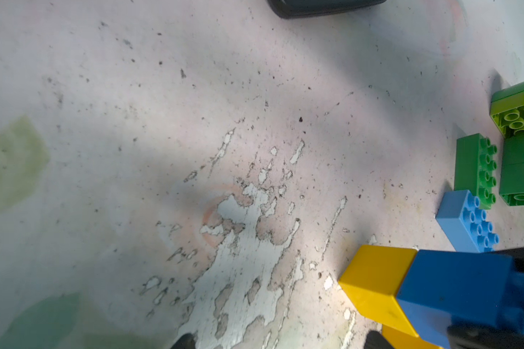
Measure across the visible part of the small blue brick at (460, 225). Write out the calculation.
Physical size ≈ 4.0 cm
Edge pixels: (445, 234), (486, 212)
Size in the image = √((486 - 445)² + (234 - 212)²) = 47 px
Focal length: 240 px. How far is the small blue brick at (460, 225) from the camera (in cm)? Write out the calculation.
Depth = focal length · physical size / size in the image = 240 · 4.0 / 47 = 20.4 cm
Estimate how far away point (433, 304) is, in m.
0.106
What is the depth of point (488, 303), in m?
0.093
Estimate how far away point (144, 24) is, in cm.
10.4
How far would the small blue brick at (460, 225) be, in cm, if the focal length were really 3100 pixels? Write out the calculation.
Depth = focal length · physical size / size in the image = 3100 · 4.0 / 47 = 263.8 cm
